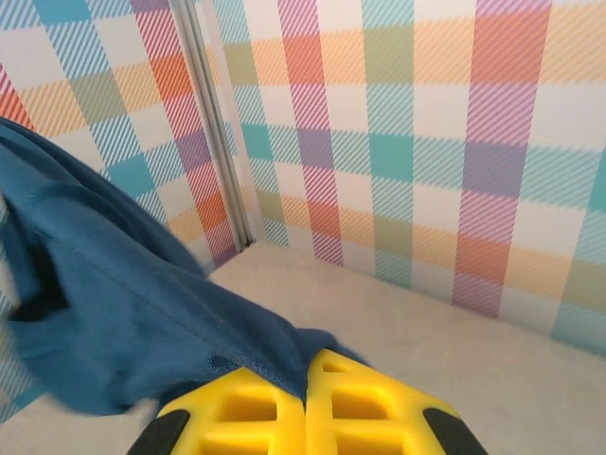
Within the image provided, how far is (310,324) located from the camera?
0.76 metres

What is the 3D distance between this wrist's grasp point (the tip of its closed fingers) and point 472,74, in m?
0.57

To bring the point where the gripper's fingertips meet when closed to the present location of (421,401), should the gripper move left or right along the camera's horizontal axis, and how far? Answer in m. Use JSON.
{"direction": "right", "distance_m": 0.020}

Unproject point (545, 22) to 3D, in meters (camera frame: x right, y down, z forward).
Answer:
(0.308, -0.257, 0.459)

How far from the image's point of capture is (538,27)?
0.47 meters

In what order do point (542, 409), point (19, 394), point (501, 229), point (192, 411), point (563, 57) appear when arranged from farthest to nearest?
point (19, 394) > point (501, 229) > point (542, 409) > point (563, 57) > point (192, 411)

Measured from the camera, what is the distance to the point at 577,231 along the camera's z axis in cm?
55.2

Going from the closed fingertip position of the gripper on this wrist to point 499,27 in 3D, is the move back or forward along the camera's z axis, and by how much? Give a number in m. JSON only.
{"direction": "forward", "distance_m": 0.398}

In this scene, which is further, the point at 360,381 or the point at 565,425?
the point at 565,425

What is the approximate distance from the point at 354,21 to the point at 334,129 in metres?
0.20

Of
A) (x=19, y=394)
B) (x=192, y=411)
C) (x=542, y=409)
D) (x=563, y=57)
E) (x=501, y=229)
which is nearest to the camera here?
(x=192, y=411)

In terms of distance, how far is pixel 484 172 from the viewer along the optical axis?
23.44 inches

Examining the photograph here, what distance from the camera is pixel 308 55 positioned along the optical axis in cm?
69.2

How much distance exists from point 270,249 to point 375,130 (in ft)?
1.54

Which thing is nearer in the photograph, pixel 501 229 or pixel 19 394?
pixel 501 229

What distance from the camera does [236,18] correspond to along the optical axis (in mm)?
752

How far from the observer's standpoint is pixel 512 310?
68.2 centimetres

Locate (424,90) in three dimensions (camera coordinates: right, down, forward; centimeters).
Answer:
(20.1, -22.1, 59.1)

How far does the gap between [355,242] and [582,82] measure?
49.7 cm

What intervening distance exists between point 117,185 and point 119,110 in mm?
155

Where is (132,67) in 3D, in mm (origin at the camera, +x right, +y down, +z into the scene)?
(-343, -332, 761)

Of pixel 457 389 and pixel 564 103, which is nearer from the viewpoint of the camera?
pixel 564 103

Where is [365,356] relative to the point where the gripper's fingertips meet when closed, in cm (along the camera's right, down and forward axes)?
(12.1, 19.8, 58.3)

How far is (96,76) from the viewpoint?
0.71 meters

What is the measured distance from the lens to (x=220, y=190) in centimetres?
101.9

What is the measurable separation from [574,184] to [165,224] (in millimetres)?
814

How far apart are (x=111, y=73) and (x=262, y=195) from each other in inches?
17.11
